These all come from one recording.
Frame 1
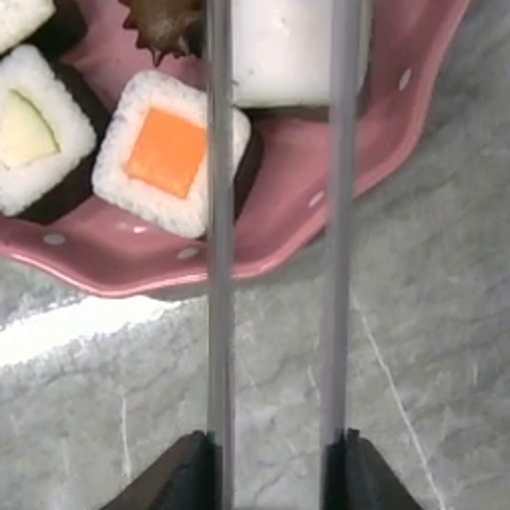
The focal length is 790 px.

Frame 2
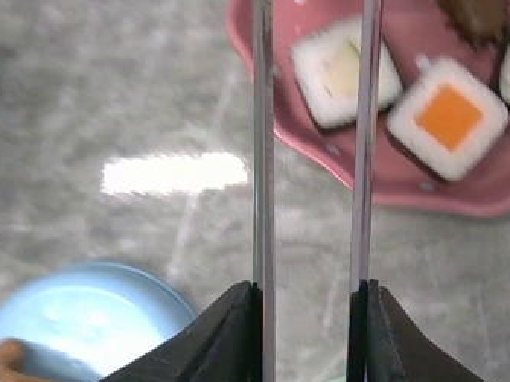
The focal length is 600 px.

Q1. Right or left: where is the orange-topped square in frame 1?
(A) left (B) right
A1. (A)

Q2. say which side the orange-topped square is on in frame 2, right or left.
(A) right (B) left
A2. (A)

